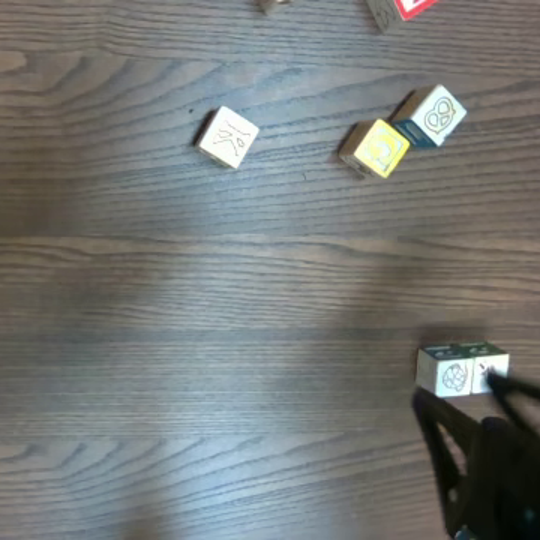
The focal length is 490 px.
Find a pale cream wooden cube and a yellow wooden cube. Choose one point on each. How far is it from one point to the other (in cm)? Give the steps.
Pale cream wooden cube: pixel (227, 140), depth ≈ 31.5 cm
Yellow wooden cube: pixel (374, 149), depth ≈ 32.7 cm
Gap in the image plane ≈ 9.9 cm
Depth gap = 32.7 − 31.5 = 1.2 cm
Distance = √(gap in the image plane² + depth gap²) = √(9.9² + 1.2²) = 10.0 cm
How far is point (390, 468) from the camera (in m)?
0.418
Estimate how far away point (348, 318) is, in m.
0.384
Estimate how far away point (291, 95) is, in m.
0.344
